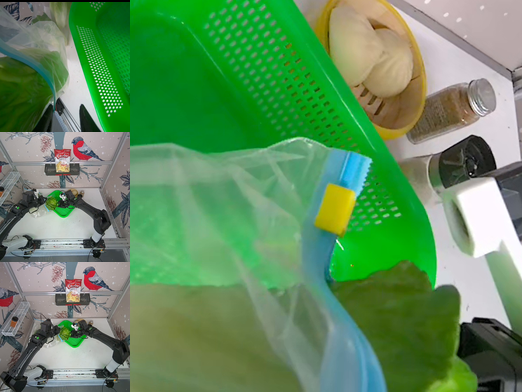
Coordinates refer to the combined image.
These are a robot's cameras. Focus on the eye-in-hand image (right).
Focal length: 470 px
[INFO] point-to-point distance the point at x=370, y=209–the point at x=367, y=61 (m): 0.140
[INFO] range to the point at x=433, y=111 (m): 0.574
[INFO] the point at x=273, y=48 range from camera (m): 0.414
